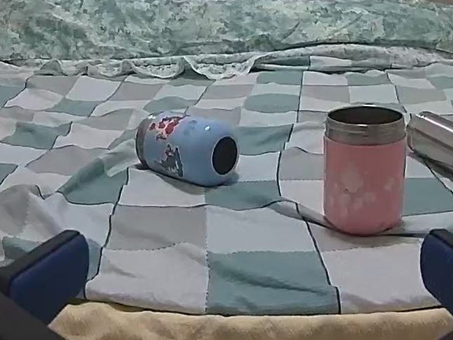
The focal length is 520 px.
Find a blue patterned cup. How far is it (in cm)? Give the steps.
Position in the image: (187, 148)
Endpoints: (178, 180), (194, 116)
Span in the image = sqrt((194 - 178)^2 + (180 - 116)^2) = 66 px
Real span ≈ 7.9 cm
Depth = focal length * real span / span in the image = 520 * 7.9 / 66 = 62.2 cm
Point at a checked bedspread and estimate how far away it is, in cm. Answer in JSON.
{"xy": [189, 234], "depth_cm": 48.8}
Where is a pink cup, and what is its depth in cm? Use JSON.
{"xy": [364, 171], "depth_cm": 47.3}
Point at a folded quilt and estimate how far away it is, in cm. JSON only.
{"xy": [231, 28], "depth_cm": 134.9}
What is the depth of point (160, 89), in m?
1.09
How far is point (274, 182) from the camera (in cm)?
62.8
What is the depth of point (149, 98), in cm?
102.9
